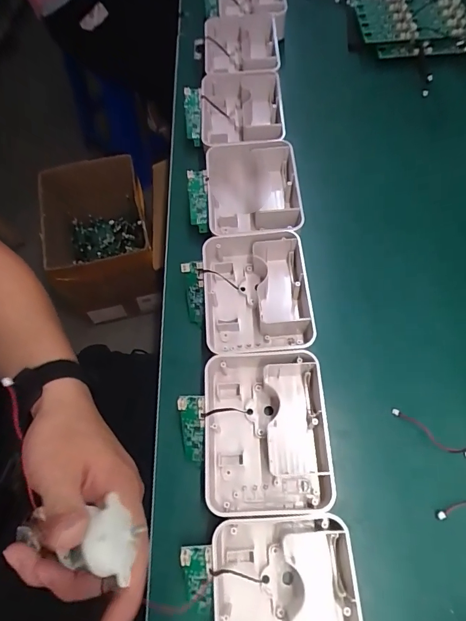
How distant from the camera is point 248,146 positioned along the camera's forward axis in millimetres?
447

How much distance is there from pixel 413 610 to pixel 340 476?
10.5 centimetres

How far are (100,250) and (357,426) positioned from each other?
1004 millimetres

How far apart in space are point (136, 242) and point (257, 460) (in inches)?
37.39

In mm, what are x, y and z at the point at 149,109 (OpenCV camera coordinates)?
(-273, -657, 1287)

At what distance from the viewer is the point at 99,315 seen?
1.119m

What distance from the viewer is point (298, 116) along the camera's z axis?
89.4 cm

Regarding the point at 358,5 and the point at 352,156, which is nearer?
the point at 358,5

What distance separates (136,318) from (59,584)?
3.391ft

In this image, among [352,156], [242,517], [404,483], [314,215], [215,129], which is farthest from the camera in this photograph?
[314,215]

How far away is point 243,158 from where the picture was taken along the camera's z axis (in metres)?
0.456

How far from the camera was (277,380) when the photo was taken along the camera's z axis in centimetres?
36.9

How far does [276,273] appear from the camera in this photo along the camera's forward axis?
1.438ft

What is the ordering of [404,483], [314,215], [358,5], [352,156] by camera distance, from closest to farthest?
1. [404,483]
2. [358,5]
3. [352,156]
4. [314,215]

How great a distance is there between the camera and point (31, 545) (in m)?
0.241

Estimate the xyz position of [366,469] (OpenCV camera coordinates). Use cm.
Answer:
(11.8, 14.0, 34.8)

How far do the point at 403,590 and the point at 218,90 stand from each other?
59.5cm

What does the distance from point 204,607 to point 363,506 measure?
150mm

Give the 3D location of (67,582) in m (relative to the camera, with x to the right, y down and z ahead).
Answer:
(-0.095, 0.157, 0.228)

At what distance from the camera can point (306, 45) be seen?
0.679 m

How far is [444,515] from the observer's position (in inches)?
12.44

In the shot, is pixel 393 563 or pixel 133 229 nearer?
pixel 393 563

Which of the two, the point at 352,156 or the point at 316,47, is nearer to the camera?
the point at 316,47
